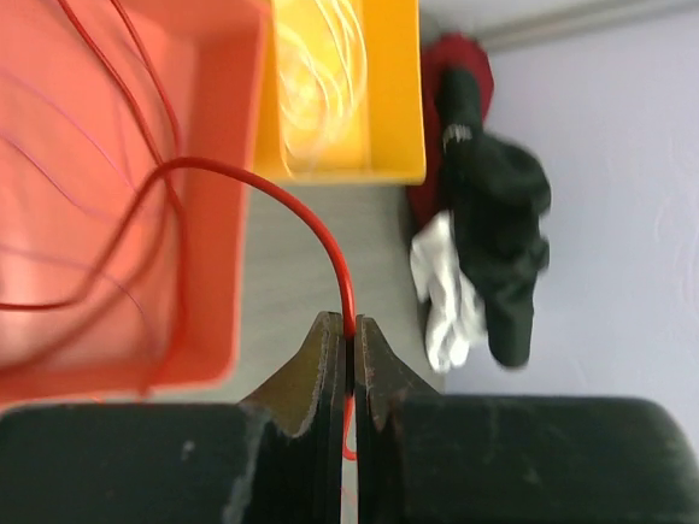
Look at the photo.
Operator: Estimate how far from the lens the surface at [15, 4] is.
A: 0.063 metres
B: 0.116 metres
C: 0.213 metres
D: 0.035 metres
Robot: C
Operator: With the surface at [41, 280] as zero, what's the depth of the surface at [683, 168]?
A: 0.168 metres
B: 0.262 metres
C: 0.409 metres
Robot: B
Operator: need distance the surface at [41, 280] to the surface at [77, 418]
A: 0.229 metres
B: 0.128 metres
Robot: A
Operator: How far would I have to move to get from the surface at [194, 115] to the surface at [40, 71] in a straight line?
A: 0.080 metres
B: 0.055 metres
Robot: A
